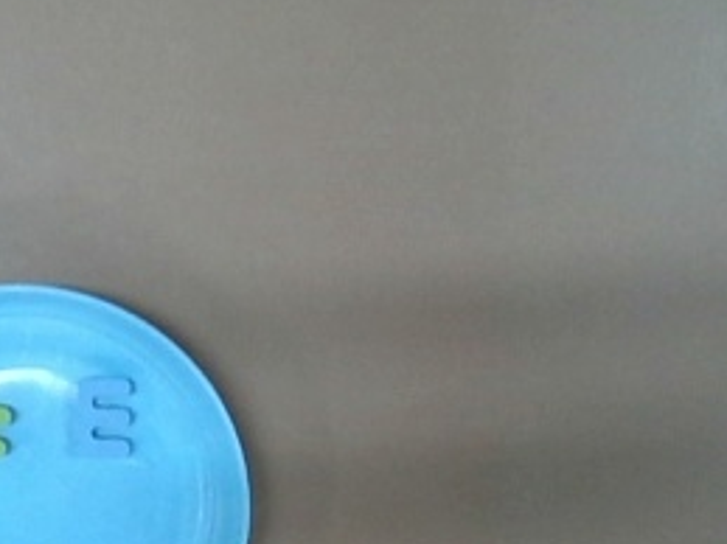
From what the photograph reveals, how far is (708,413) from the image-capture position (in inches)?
20.96

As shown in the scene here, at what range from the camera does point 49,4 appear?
46.9 centimetres

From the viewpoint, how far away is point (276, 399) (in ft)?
1.62

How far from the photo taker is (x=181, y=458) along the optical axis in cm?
48.2

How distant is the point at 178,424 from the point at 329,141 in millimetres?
144

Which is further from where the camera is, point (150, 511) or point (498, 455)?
point (498, 455)

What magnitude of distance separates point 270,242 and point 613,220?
15.7cm

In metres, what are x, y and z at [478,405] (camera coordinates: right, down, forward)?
(0.052, 0.062, 0.512)

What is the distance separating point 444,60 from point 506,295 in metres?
0.11

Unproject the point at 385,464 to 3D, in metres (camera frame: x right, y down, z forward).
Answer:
(0.010, 0.090, 0.506)

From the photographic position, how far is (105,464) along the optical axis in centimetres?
47.7

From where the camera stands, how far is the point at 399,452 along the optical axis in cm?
50.7

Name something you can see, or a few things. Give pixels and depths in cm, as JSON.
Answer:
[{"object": "blue plate", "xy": [155, 528], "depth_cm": 48.2}]

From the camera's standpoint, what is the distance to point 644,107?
0.52m

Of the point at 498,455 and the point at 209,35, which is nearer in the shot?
the point at 209,35

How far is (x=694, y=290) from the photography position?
1.733 feet

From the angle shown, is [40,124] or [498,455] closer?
[40,124]

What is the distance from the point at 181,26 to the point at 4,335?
0.16 metres
